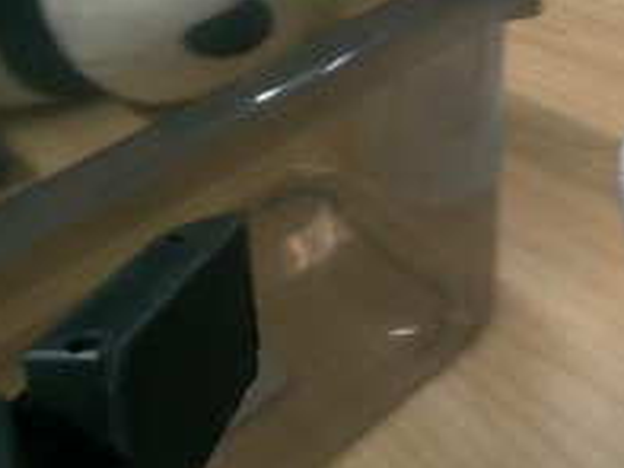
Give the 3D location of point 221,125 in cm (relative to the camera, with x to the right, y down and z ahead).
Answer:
(-1.5, -1.9, 12.5)

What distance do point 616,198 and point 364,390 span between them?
0.403 ft

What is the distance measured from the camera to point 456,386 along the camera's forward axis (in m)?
0.209

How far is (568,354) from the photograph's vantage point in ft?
0.672

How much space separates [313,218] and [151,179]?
4.8 cm

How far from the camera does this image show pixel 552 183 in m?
0.260

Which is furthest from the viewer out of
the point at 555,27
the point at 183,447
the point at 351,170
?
the point at 555,27

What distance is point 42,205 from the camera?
0.119 meters

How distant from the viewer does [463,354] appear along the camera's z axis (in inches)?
8.52

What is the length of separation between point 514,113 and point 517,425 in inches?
6.00

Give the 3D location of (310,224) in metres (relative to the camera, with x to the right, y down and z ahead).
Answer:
(0.000, -0.002, 0.161)

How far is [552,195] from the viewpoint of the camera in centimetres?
25.4

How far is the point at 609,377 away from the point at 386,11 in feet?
0.420

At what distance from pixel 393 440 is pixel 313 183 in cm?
8.9

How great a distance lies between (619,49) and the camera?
0.311 m

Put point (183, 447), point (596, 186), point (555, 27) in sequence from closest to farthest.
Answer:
point (183, 447)
point (596, 186)
point (555, 27)

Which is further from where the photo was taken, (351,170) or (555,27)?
(555,27)

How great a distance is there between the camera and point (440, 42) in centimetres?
13.9

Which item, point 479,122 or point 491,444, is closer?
point 479,122

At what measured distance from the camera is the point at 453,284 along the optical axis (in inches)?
7.87

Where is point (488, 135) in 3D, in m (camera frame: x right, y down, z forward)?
(0.046, -0.026, 0.176)

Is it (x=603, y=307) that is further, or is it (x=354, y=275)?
(x=603, y=307)
